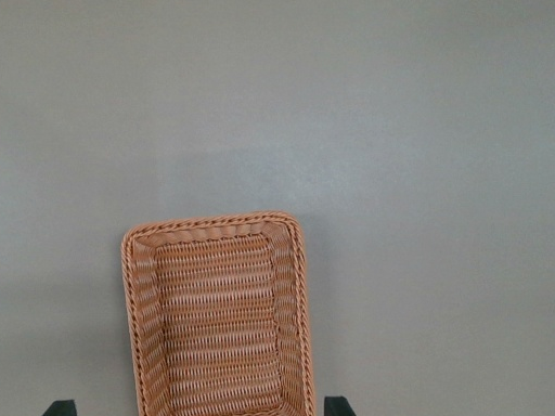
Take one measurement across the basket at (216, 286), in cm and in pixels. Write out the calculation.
Real span ~ 24.2 cm
Edge pixels: (132, 346), (308, 329)
Span in pixels = sqrt((308 - 132)**2 + (346 - 329)**2) = 177 px
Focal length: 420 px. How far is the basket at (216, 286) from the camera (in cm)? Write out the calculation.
Depth = focal length * real span / span in pixels = 420 * 24.2 / 177 = 57.4 cm
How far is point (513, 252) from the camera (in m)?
0.63
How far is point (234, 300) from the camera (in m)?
0.63
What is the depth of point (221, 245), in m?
0.62
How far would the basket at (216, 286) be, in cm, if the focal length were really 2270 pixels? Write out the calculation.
Depth = focal length * real span / span in pixels = 2270 * 24.2 / 177 = 310.4 cm
